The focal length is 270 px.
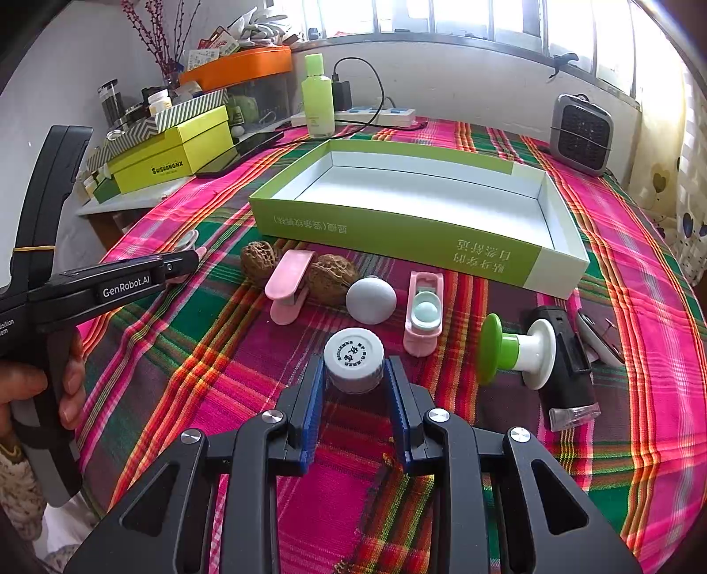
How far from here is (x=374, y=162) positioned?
0.273m

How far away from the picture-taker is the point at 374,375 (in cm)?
11.3

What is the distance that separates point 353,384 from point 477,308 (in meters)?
0.087

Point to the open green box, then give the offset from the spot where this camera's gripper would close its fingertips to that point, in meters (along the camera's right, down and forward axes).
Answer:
(397, 239), offset (0.028, -0.072, 0.036)

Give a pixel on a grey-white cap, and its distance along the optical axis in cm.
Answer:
(353, 358), 11.5 cm

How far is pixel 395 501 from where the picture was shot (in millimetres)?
87

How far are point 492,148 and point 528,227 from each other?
0.242 metres

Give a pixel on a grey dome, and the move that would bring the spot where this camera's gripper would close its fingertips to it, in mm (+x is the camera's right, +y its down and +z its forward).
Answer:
(370, 299), offset (8, -35, 7)

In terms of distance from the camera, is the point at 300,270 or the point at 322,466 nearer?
the point at 322,466

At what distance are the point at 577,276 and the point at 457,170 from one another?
0.169 metres

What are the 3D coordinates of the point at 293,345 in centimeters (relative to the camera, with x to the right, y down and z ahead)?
(-3.1, 2.7, 14.3)

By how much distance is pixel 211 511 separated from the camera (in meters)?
0.051

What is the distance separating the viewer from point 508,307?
0.146 metres

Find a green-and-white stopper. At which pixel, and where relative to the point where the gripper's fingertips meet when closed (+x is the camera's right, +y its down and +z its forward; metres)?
(517, 351), offset (0.071, -0.013, -0.028)

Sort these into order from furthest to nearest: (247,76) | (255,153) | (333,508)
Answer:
(247,76), (255,153), (333,508)

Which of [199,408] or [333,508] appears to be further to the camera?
[199,408]

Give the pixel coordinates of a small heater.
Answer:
(581, 133)

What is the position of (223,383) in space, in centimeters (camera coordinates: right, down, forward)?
(-6.9, 4.6, 13.0)

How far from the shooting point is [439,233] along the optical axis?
15.0 cm

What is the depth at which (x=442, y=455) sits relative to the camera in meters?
0.063

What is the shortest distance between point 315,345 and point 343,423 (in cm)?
4.5

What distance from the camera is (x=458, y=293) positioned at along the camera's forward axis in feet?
0.515

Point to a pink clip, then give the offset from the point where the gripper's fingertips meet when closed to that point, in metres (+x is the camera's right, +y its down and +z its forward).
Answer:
(289,285), offset (-0.034, -0.042, 0.012)
